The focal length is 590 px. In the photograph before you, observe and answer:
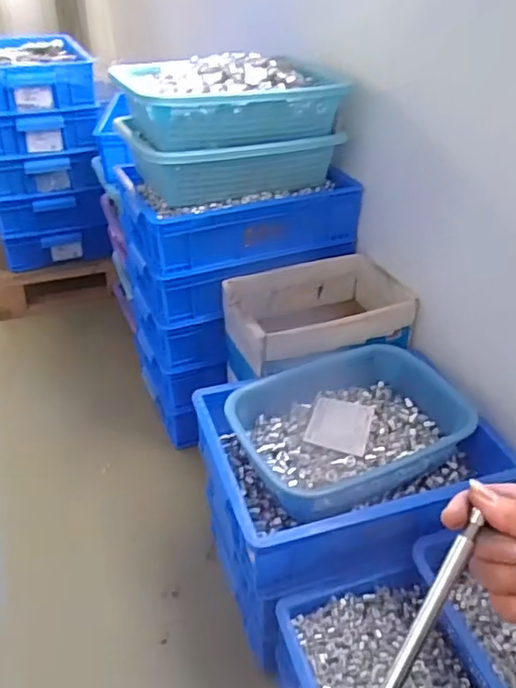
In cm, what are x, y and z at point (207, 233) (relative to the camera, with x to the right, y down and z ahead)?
(-8.8, -19.5, 103.5)

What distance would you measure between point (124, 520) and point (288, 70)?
89.6cm

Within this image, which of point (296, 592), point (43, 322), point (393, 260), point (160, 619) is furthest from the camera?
point (43, 322)

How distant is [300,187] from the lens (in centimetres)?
111.5

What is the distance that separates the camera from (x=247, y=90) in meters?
0.997

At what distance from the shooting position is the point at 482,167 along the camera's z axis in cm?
94.2

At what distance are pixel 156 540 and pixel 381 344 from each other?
54.2 cm

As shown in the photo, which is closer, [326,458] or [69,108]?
[326,458]

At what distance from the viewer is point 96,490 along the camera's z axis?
1.177 meters

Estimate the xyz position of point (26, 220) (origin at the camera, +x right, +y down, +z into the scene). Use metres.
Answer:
(-0.616, -0.329, 1.571)

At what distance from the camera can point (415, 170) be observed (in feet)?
3.461

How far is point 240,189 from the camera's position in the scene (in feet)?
3.496

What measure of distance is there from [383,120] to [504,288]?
1.262ft

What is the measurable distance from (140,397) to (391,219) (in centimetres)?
75.2

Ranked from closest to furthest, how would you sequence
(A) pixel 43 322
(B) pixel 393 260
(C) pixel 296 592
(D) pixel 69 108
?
1. (C) pixel 296 592
2. (B) pixel 393 260
3. (D) pixel 69 108
4. (A) pixel 43 322

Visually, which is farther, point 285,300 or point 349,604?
point 285,300

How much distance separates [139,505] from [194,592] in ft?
0.689

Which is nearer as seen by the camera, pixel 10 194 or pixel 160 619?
pixel 160 619

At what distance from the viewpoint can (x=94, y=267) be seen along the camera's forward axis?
1724 millimetres

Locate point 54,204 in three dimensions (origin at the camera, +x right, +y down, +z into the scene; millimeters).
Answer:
(-545, -373, 1584)

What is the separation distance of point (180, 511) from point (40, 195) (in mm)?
923

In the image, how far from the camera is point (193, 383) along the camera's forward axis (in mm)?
1178

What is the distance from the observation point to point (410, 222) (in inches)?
42.66
